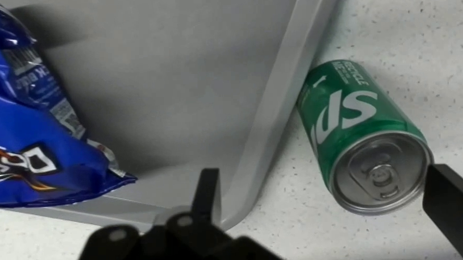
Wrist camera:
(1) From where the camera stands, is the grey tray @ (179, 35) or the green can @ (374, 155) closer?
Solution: Pretty sure it's the green can.
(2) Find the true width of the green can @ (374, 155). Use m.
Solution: roughly 0.050 metres
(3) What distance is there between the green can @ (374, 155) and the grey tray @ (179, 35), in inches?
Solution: Approximately 5.8 inches.
